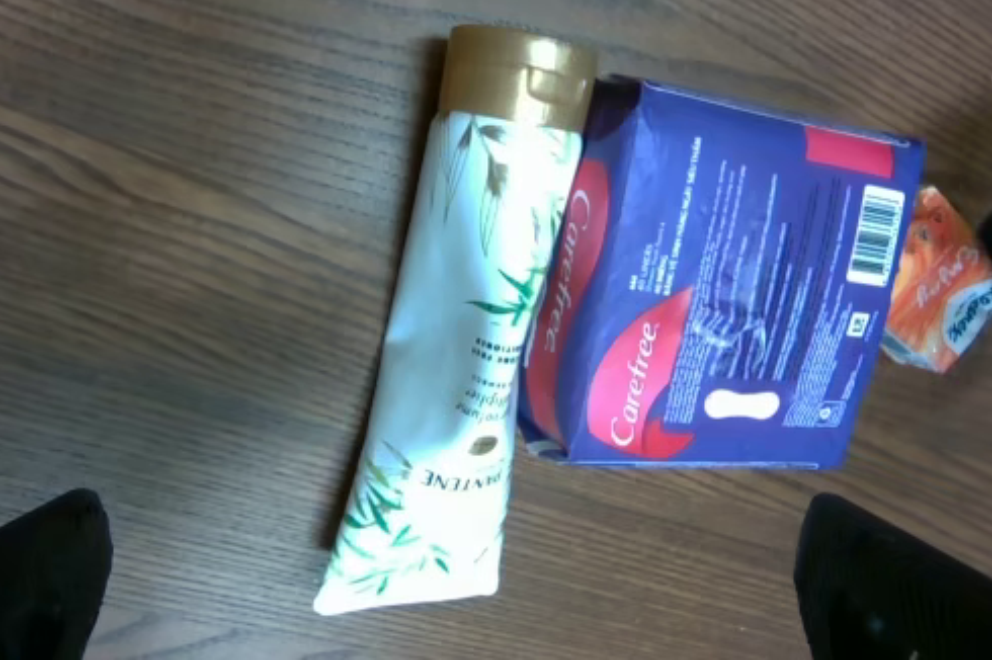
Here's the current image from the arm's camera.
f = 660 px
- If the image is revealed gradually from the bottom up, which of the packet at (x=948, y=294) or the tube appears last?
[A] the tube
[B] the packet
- B
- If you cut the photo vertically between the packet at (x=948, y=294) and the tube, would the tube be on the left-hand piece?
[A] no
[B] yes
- B
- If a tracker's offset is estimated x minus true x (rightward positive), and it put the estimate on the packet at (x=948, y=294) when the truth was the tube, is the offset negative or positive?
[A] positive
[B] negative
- A
